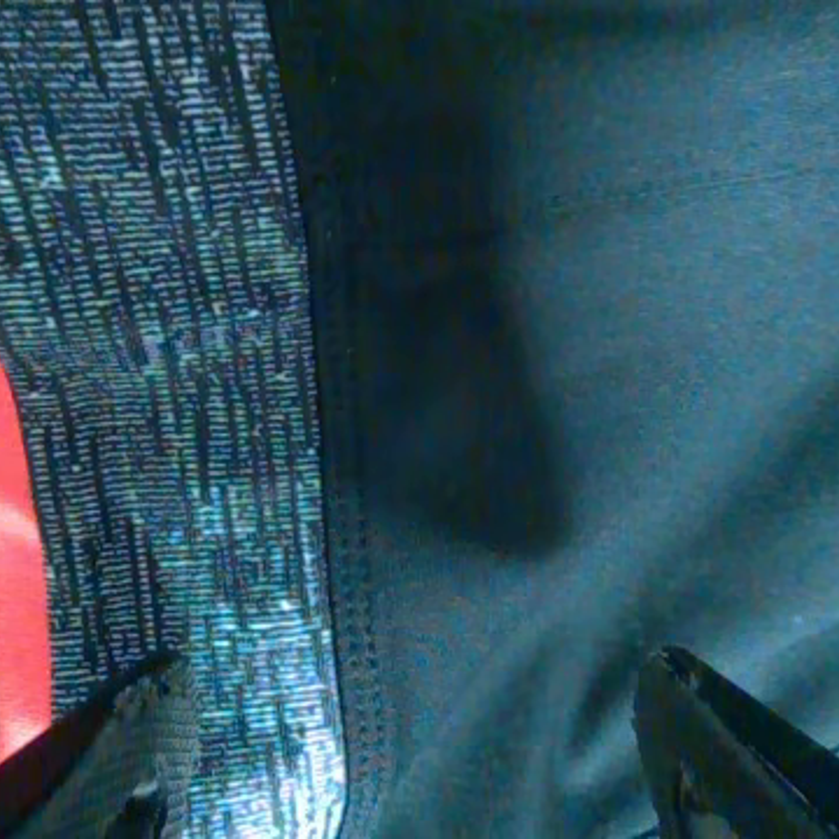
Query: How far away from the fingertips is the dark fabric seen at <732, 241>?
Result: From the end effector fingertips to the dark fabric seen at <732, 241> it is 8.1 cm.
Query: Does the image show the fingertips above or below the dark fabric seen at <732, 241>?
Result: The fingertips appear below the dark fabric seen at <732, 241> in the image.
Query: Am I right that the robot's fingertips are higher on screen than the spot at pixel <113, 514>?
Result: No.
